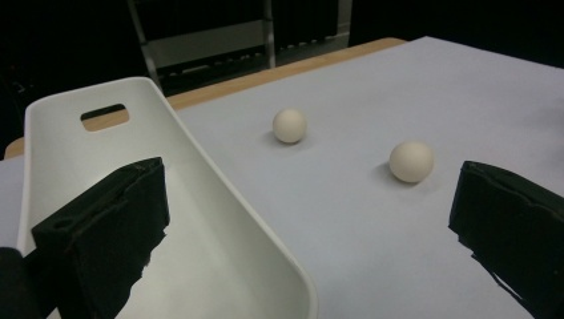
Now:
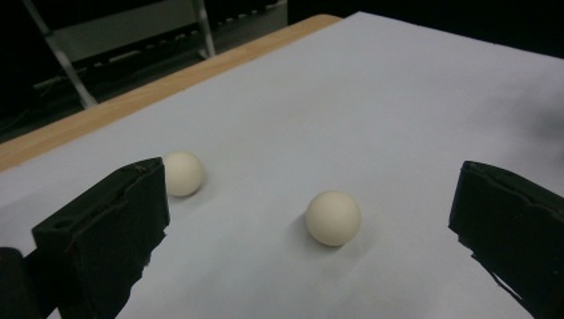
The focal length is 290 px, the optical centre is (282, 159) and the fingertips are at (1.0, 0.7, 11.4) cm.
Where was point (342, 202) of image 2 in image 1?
[420, 148]
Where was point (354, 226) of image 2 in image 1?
[429, 166]
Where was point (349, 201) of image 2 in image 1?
[425, 147]
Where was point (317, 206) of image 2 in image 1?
[399, 151]
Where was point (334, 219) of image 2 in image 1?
[415, 158]
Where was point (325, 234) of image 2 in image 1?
[405, 170]
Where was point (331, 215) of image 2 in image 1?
[411, 156]
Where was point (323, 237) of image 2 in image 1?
[403, 173]
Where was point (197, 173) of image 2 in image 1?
[304, 125]
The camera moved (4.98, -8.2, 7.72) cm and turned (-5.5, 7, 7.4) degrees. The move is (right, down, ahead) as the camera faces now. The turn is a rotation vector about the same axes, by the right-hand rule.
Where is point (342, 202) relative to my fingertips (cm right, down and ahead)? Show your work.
Same point in image 1: (420, 148)
Lens distortion: small
Corrected for the turn = (420, 148) rotated by (5.5, -7, -7.4) degrees = (376, 106)
Shift in y = 106 - 202 = -96 px
Pixels from centre = 106 - 159 = -53 px
Depth = (focal length * move down - pixels from centre * move ahead) / shift = (290 * (-8.2) - (-53) * 7.72) / (-96) = (-2378 - (-409.16)) / (-96) = -1968.84 / (-96) = 20.5 cm
Right of the camera = (x - centre x) * depth / focal length = (342 - 282) * 20.5 / 290 = 4.2 cm
Down from the camera = (y - centre y) * depth / focal length = (202 - 159) * 20.5 / 290 = 3.0 cm
From the fingertips = (right, down, depth) - fingertips = (4.2, 3.0, 20.5) - (1.0, 0.7, 11.4) = (3.2, 2.3, 9.1) cm
If I closed now, would that point be between the fingertips? no
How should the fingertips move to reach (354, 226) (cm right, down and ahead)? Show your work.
Same point in image 1: (429, 166)
Lens distortion: small
Corrected for the turn = (429, 166) rotated by (5.5, -7, -7.4) degrees = (386, 123)
Shift in y = 123 - 226 = -103 px
Pixels from centre = 123 - 159 = -36 px
Depth = (focal length * move down - pixels from centre * move ahead) / shift = (290 * (-8.2) - (-36) * 7.72) / (-103) = (-2378 - (-277.92)) / (-103) = -2100.08 / (-103) = 20.4 cm
Right of the camera = (x - centre x) * depth / focal length = (354 - 282) * 20.4 / 290 = 5.1 cm
Down from the camera = (y - centre y) * depth / focal length = (226 - 159) * 20.4 / 290 = 4.7 cm
From the fingertips = (right, down, depth) - fingertips = (5.1, 4.7, 20.4) - (1.0, 0.7, 11.4) = (4.1, 4.0, 9.0) cm
If I closed now, would that point be between the fingertips? no
